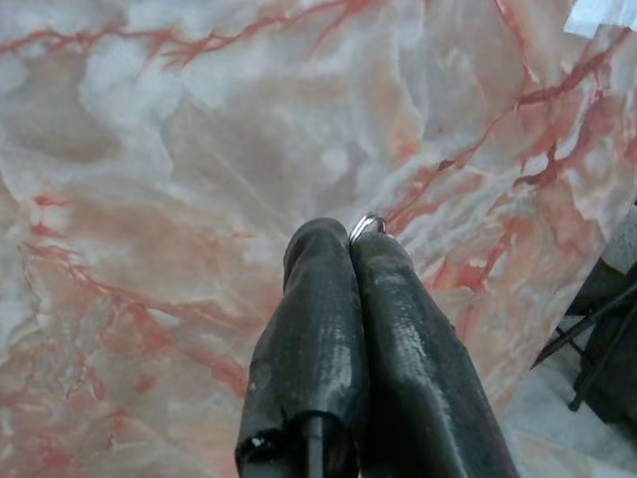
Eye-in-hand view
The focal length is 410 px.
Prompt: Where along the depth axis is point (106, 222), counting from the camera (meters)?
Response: 0.280 m

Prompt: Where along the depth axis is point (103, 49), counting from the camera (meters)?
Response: 0.223 m

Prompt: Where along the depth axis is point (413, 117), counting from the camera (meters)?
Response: 0.311 m

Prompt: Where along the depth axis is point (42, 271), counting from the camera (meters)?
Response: 0.285 m

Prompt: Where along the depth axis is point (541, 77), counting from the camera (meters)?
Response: 0.329 m

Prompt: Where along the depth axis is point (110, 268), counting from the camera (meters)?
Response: 0.300 m

